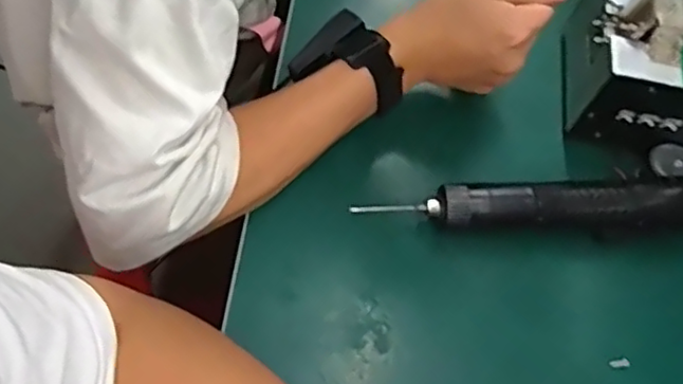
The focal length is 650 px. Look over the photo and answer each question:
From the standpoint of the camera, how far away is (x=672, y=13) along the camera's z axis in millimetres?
495

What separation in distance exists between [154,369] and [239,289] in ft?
0.358

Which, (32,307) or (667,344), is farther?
(667,344)

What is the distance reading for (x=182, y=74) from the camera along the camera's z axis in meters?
0.364

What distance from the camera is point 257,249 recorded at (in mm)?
461

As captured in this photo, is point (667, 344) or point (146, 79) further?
point (667, 344)

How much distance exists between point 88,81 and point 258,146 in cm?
12.5

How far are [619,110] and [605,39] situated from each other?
55 millimetres

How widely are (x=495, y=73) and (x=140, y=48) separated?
0.875ft

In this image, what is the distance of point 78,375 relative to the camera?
0.312m

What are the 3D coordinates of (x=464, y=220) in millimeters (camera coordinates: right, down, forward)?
(85, 20, 478)

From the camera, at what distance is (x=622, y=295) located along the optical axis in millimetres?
486

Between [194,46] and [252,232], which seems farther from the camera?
[252,232]

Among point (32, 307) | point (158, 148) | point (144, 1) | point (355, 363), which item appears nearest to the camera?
point (32, 307)

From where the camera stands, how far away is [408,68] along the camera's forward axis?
1.588ft

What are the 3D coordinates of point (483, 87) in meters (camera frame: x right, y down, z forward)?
(0.107, -0.082, 0.518)

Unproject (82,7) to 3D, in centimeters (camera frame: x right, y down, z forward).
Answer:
(-14.2, -10.1, 33.8)

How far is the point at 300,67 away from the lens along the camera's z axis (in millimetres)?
512

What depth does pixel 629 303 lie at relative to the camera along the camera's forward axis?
1.591 ft

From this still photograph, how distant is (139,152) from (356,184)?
7.24 inches

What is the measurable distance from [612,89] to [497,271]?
0.160 metres

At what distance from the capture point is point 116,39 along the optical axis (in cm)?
34.0

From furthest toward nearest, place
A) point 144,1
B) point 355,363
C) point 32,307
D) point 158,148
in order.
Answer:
point 355,363 → point 158,148 → point 144,1 → point 32,307
